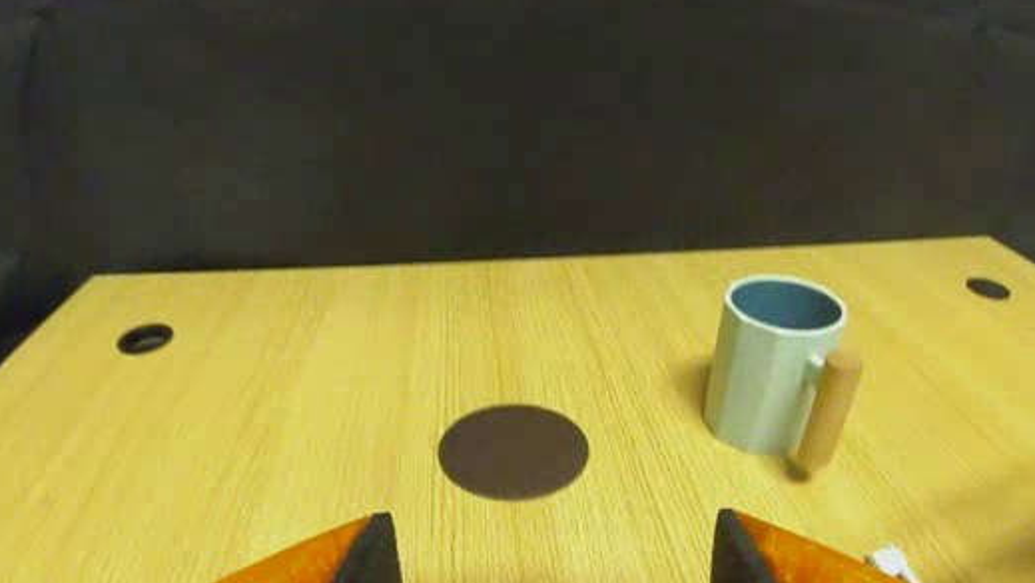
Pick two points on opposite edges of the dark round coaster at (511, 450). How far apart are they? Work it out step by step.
Physical span ≈ 9.0 cm
Edge pixels: (437, 452), (589, 452)
Span in the image = 589 - 437 = 152 px
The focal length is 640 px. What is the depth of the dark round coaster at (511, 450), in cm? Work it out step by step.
Depth = focal length * physical span / span in the image = 640 * 9.0 / 152 = 37.9 cm
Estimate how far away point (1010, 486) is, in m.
0.309
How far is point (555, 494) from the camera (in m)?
0.331
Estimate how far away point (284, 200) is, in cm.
54.4
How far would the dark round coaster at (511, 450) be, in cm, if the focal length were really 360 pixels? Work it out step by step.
Depth = focal length * physical span / span in the image = 360 * 9.0 / 152 = 21.3 cm
